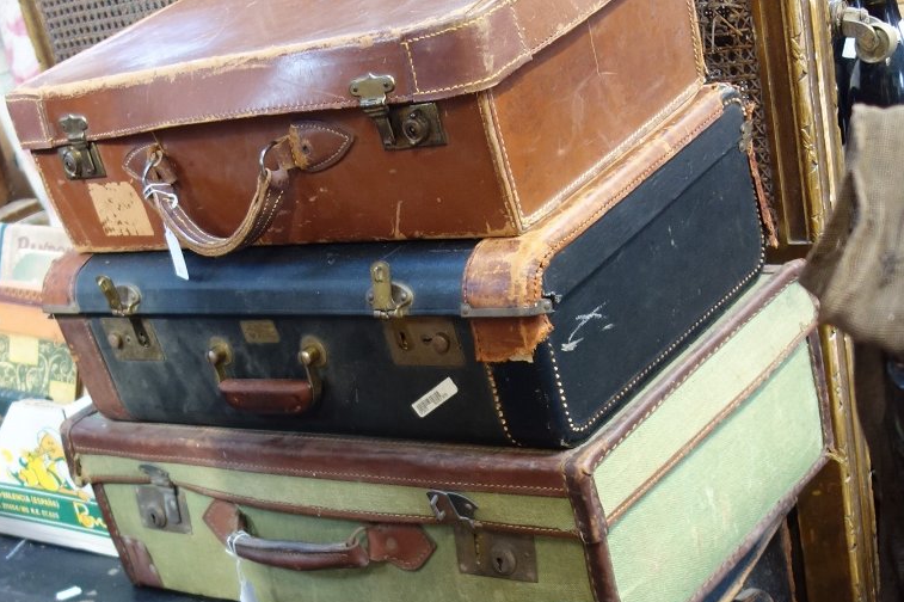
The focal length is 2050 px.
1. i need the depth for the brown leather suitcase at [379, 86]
1.71 meters
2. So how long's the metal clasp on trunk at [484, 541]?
0.12 meters
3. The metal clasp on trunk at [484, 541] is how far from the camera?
1.85 meters
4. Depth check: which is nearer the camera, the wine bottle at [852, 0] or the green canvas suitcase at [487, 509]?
the green canvas suitcase
